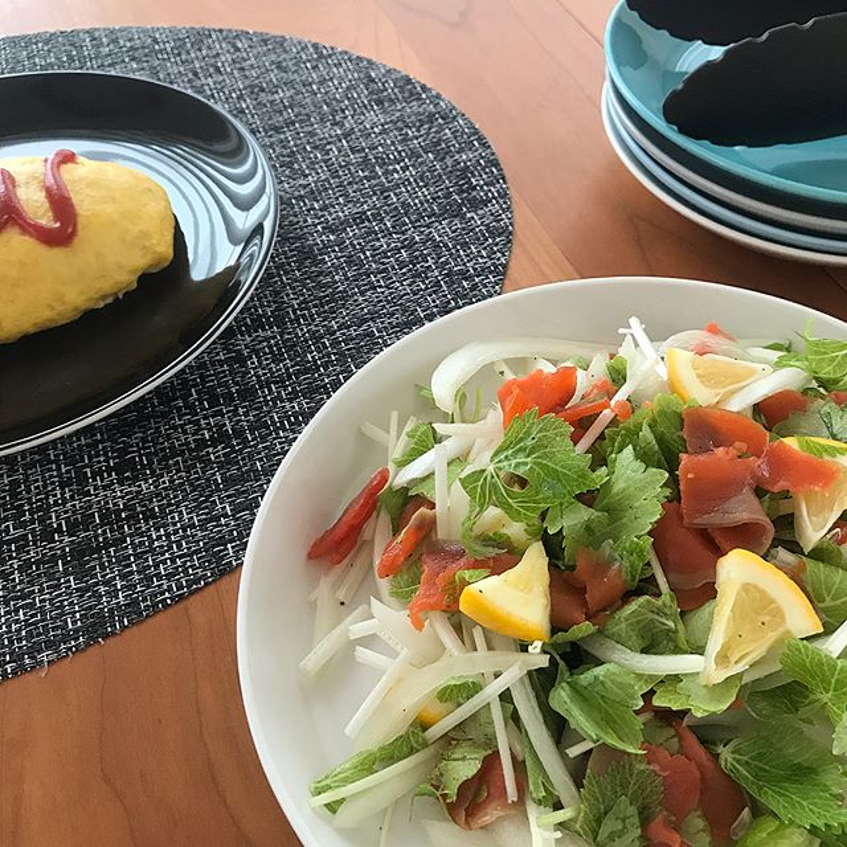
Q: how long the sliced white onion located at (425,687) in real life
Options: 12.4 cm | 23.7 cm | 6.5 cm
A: 6.5 cm
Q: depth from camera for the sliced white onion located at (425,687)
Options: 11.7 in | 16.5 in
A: 16.5 in
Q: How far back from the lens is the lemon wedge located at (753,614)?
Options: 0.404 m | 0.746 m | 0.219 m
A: 0.404 m
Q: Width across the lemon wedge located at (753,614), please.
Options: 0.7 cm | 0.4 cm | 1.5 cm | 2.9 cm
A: 2.9 cm
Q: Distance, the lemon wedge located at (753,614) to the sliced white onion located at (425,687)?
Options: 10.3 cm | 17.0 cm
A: 10.3 cm
